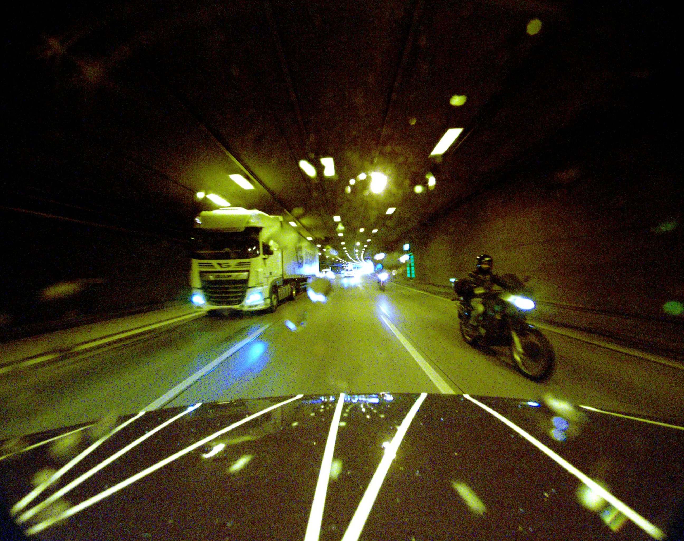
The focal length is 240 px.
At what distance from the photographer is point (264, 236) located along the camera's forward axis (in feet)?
28.2

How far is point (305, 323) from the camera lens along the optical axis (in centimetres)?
761

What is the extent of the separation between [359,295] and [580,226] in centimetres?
1047

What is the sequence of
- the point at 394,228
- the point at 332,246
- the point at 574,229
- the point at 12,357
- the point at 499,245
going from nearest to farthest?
the point at 12,357 → the point at 574,229 → the point at 499,245 → the point at 394,228 → the point at 332,246

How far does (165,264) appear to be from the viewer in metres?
13.0

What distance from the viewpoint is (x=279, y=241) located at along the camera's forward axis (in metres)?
10.3

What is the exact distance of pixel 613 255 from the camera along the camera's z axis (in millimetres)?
5692

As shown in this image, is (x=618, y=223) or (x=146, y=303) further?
(x=146, y=303)

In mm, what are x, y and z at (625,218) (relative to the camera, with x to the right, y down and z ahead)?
(6322, -1220, 5386)

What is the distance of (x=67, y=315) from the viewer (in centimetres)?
832

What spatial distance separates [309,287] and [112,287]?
36.1ft

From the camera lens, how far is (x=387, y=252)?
39.5 metres

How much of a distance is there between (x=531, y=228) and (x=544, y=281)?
71.8 inches

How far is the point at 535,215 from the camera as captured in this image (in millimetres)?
7837

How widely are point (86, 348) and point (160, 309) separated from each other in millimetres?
5887

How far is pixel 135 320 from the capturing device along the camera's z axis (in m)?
9.24

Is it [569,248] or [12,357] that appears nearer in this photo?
[12,357]

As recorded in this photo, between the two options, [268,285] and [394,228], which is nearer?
[268,285]

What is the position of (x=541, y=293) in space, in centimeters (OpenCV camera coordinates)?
(651, 66, 791)

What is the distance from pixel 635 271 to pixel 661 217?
3.92 feet

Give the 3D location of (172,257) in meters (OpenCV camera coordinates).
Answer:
(-9.66, -0.89, 13.62)

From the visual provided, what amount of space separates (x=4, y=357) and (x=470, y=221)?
626 inches

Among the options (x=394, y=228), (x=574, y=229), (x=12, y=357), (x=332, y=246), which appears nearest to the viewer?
(x=12, y=357)
